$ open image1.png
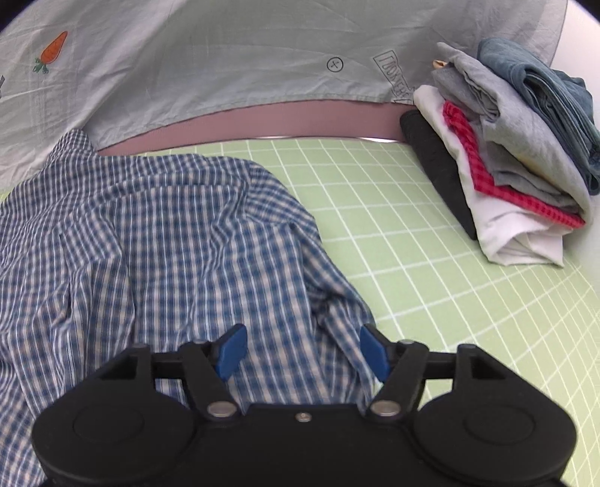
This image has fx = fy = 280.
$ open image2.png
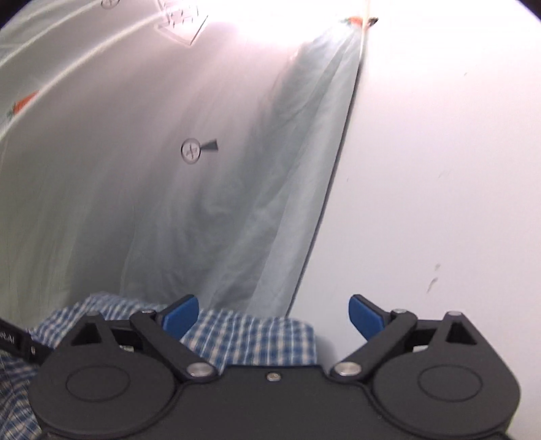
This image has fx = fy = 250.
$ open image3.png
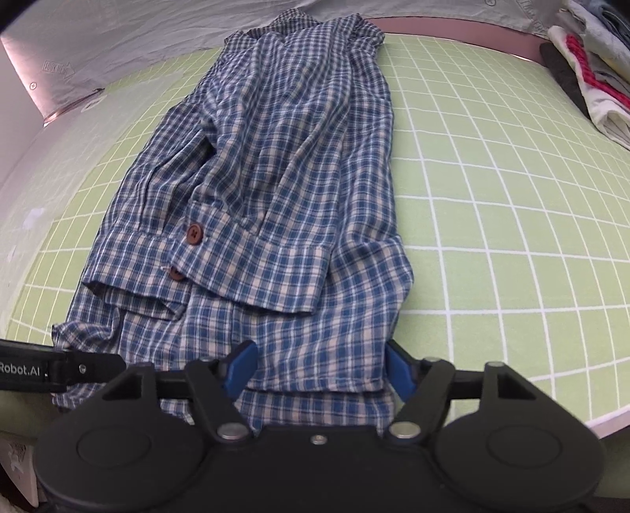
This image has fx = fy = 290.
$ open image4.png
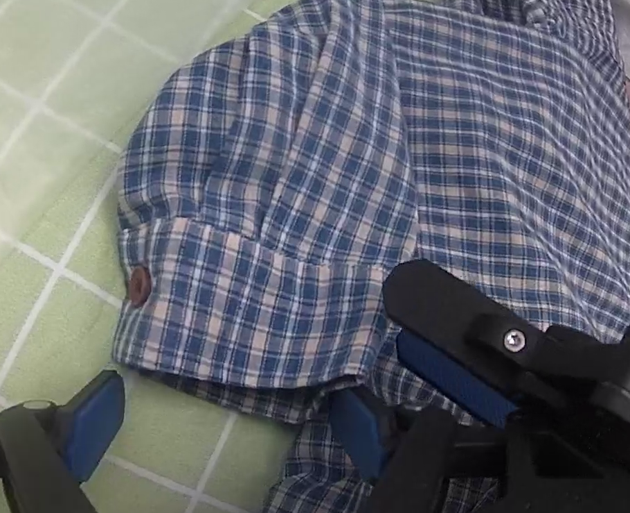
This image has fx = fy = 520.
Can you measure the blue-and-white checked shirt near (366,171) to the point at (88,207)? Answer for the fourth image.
It's about 9.8 centimeters.

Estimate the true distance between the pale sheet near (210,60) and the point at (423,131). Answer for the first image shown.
Just about 35.3 centimeters.

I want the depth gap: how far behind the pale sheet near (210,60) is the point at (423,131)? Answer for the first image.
by 10.6 centimeters

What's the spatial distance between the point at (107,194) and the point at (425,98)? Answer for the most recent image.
Around 13.7 centimeters.

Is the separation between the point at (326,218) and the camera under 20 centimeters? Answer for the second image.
No.

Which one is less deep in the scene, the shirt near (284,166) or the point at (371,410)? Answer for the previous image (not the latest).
Closer: the point at (371,410)

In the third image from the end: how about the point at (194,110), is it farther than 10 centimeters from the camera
Yes.

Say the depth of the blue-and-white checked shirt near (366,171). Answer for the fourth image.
That's 18.2 centimeters.

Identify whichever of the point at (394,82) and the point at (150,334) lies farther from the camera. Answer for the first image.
I think the point at (394,82).

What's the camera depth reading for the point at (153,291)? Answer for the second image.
Close to 26.1 centimeters.

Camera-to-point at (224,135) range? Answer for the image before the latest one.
Estimated at 18.4 centimeters.

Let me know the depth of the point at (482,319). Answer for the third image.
17.3 centimeters, roughly.

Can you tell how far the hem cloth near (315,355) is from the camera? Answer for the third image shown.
Approximately 15.1 centimeters.

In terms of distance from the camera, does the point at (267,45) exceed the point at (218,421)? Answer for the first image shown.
Yes.

